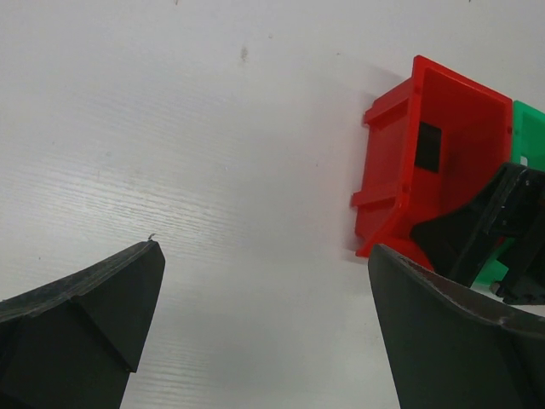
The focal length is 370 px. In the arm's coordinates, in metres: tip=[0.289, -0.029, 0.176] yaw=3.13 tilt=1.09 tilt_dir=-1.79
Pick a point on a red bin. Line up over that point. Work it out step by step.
Red bin: pixel (438, 170)
Going straight down, the gripper lands at: (201, 259)
Error right in the picture ≈ 0.255 m
Error up in the picture ≈ 0.099 m
Picture right, in the arm's axes = (cos(yaw), sin(yaw)) = (cos(3.13), sin(3.13)) = (-1.000, 0.012)
Picture up, in the arm's axes = (-sin(yaw), cos(yaw)) = (-0.012, -1.000)
Move = error right * picture right + error up * picture up = 0.255 * (-1.000, 0.012) + 0.099 * (-0.012, -1.000) = (-0.256, -0.096) m
Goal = tip + move = (0.289, -0.029) + (-0.256, -0.096) = (0.033, -0.125) m
Length of the move = sqrt((-0.256)^2 + (-0.096)^2) = 0.273 m
Lined up before moving (within 0.02 m)? 0.273 >= 0.02, so no
